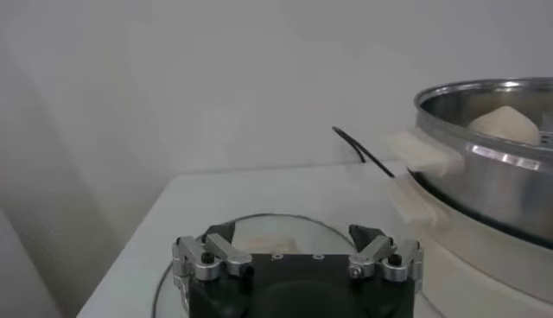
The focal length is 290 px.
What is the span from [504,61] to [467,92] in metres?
0.31

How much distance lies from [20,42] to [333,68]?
0.60 metres

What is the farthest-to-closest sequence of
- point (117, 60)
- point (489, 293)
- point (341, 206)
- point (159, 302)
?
point (117, 60) → point (341, 206) → point (159, 302) → point (489, 293)

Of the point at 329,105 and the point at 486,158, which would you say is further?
the point at 329,105

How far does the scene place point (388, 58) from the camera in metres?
0.57

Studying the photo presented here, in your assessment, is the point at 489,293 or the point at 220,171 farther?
the point at 220,171

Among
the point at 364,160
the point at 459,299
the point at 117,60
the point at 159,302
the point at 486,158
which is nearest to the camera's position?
the point at 486,158

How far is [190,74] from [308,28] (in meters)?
0.25

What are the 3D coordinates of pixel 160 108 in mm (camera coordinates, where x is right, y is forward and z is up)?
(-248, 598, 109)

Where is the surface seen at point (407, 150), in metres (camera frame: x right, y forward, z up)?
(0.124, 0.272, 0.009)

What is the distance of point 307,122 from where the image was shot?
621mm

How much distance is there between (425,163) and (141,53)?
0.54 metres

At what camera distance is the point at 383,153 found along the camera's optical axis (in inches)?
26.09

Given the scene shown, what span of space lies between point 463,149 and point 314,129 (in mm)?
399

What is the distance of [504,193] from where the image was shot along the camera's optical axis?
220mm

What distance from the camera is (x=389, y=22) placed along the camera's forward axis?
0.54 meters

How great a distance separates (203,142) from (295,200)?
249 millimetres

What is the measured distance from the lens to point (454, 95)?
379 mm

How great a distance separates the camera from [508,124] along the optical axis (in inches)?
13.13

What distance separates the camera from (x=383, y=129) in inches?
24.99

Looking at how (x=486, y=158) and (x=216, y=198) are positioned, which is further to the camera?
(x=216, y=198)

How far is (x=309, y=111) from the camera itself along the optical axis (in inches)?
24.04

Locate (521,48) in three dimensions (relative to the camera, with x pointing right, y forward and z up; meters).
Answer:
(0.492, 0.569, 0.225)
